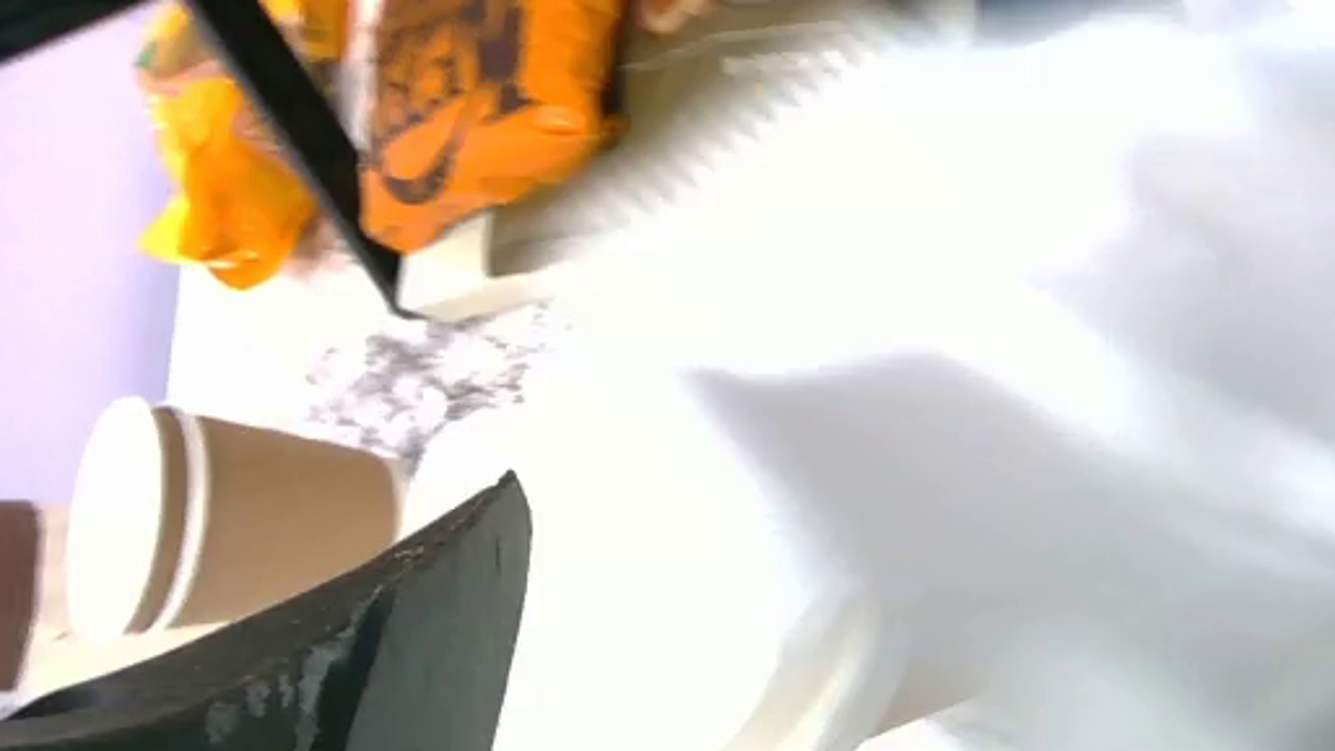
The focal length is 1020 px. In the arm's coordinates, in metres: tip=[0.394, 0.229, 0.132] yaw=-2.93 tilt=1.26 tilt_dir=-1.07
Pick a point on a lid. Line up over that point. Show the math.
Lid: at (125, 541)
Spot straight below the gripper: (1099, 565)
Error right in the image ≈ -0.315 m
Error up in the image ≈ 0.023 m
Image right, in the arm's axes = (cos(yaw), sin(yaw)) = (cos(-2.93), sin(-2.93)) = (-0.978, -0.210)
Image up, in the arm's axes = (-sin(yaw), cos(yaw)) = (0.210, -0.978)
Move = error right · image right + error up · image up = -0.315 · (-0.978, -0.210) + 0.023 · (0.210, -0.978) = (0.313, 0.044) m
Goal = tip + move = (0.394, 0.229) + (0.313, 0.044) = (0.707, 0.273) m
Length of the move = √(0.313² + 0.044²) = 0.316 m
Lined up before the move (within 0.02 m)? 0.316 ≥ 0.02, so no
